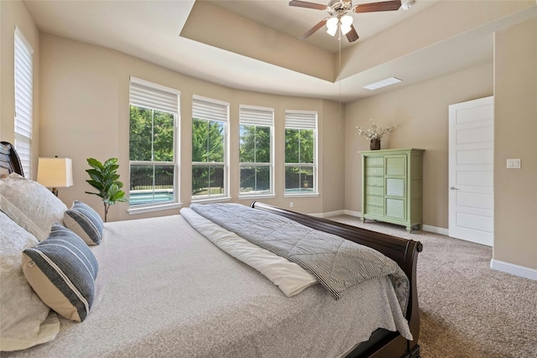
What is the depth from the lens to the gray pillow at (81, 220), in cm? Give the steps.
Opposite edges: (64, 211), (101, 241)
Physical size parallel to the image plane ≈ 31.6 cm
Apparent size = √((101 − 64)² + (241 − 211)²) = 48 px
Focal length ≈ 240 px
Depth = focal length × physical size / apparent size = 240 × 31.6 / 48 = 158.0 cm
